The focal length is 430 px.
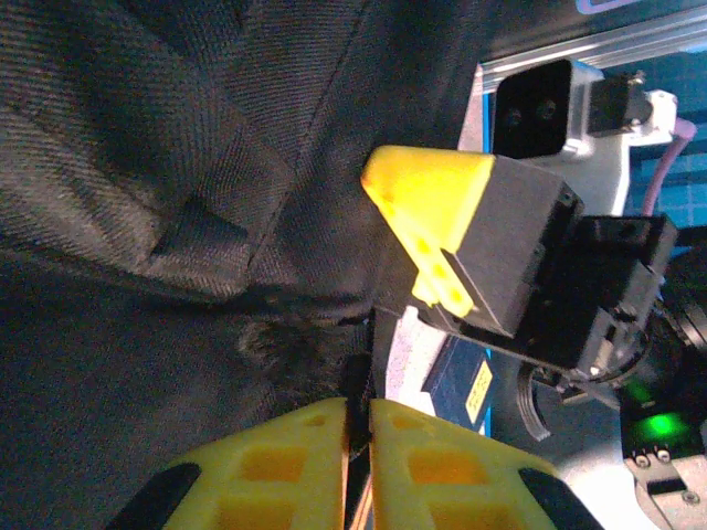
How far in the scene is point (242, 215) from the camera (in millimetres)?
103

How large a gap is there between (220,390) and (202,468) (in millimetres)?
65

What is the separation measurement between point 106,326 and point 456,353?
1.479ft

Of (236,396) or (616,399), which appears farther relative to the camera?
(616,399)

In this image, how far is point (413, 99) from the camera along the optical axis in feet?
0.490

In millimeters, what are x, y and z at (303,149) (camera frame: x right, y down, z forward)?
(-13, -31, 115)

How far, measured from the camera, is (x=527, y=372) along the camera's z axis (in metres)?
0.197

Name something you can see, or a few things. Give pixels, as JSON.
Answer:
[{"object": "bag", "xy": [166, 220]}]

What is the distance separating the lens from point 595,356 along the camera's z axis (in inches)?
5.56

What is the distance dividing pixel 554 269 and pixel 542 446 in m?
0.624

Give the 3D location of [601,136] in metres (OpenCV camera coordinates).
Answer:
(0.105, -0.054, 0.181)

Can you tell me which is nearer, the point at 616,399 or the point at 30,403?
the point at 30,403

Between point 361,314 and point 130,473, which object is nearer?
point 130,473

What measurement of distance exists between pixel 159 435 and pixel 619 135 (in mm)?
203

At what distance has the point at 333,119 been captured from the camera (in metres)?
0.123

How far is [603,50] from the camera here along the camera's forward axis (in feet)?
2.125

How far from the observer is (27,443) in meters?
0.093

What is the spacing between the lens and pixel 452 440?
7.1 centimetres
